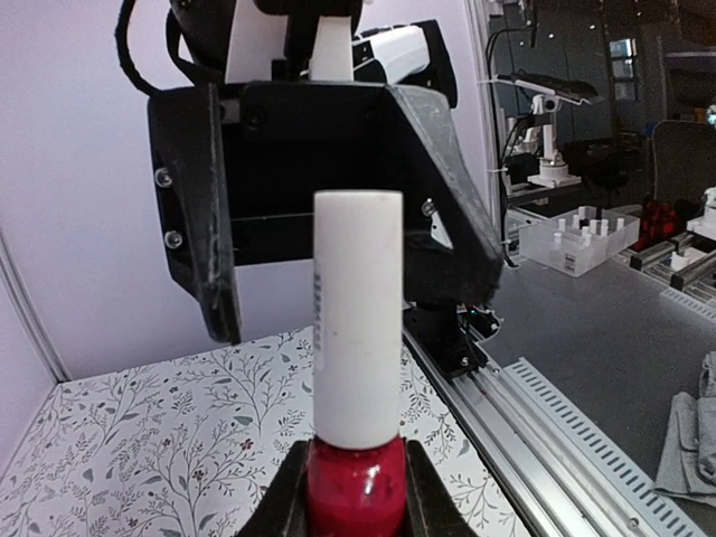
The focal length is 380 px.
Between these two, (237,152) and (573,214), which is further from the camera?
(573,214)

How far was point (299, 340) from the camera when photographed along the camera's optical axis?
655mm

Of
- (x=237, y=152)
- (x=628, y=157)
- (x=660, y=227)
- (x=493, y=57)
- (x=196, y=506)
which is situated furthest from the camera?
(x=628, y=157)

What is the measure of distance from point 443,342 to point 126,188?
0.597m

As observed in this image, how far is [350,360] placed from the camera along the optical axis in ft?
0.197

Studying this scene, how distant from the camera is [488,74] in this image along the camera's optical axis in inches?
25.66

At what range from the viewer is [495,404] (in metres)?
0.428

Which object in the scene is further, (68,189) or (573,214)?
(573,214)

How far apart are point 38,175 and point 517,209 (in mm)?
1241

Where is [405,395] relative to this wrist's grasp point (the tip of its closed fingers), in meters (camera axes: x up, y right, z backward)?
(-0.123, 0.068, -0.389)

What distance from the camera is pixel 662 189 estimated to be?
1.178 meters

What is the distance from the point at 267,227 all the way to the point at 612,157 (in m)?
4.501

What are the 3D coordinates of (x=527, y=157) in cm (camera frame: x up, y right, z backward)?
(37.8, 61.6, -122.8)

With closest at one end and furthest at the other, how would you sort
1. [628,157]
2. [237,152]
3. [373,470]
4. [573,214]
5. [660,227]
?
[373,470], [237,152], [573,214], [660,227], [628,157]

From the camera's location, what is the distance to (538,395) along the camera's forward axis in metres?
0.421

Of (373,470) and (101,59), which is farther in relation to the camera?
(101,59)

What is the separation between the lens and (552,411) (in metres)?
0.393

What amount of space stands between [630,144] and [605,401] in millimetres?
4197

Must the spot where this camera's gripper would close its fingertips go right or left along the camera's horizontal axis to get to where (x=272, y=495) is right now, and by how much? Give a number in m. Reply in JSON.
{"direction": "left", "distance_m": 0.016}

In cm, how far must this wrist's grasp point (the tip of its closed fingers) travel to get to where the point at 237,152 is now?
10.7

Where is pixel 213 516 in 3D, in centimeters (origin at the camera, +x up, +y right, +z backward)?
(-27.6, -15.4, -33.6)

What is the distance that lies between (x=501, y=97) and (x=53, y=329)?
3.440ft

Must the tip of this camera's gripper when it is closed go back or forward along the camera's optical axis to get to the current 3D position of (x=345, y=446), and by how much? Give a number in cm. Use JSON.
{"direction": "back", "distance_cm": 3.1}

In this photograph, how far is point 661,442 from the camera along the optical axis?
0.294 meters

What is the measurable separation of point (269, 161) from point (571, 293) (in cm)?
65.6

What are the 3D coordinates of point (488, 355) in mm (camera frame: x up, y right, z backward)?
(-133, 195, -520)

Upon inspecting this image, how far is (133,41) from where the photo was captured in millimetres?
506
